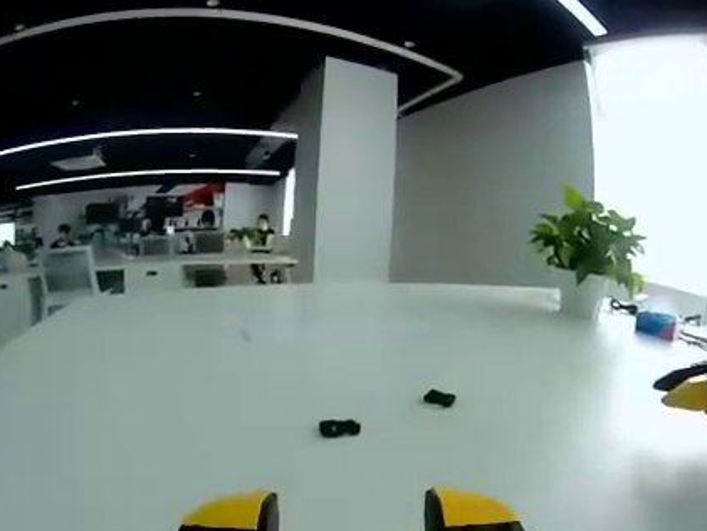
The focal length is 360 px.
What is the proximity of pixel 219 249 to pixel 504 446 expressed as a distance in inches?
164.26

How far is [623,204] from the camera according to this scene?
1815 millimetres

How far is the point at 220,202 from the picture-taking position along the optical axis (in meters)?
5.209

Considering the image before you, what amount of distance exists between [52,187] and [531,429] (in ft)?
20.988

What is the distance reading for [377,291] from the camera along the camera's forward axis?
1041 mm

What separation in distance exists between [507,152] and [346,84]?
53.99 inches

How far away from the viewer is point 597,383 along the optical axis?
14.65 inches

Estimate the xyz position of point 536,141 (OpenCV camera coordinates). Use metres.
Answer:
(1.350, -0.974, 2.307)

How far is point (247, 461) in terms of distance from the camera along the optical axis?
0.694 feet

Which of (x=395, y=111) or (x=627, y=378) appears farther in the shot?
(x=395, y=111)

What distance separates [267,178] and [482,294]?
16.195 ft

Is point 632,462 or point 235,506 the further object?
point 632,462

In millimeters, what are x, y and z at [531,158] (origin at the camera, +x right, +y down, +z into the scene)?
(1317, -846, 2356)

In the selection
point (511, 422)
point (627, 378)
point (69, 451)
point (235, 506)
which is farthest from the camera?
point (627, 378)

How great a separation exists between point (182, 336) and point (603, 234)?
3.261 feet

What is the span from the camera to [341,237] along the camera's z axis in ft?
9.305

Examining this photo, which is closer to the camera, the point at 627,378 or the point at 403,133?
the point at 627,378

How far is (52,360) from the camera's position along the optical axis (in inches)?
13.62

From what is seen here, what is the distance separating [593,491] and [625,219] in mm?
859

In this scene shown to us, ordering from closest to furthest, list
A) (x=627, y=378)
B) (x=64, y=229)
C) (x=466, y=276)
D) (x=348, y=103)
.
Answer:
(x=627, y=378) → (x=348, y=103) → (x=466, y=276) → (x=64, y=229)

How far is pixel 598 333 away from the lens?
0.659m

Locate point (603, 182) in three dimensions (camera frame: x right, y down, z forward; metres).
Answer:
(1.672, -0.642, 1.933)

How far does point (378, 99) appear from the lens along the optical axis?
9.112 feet
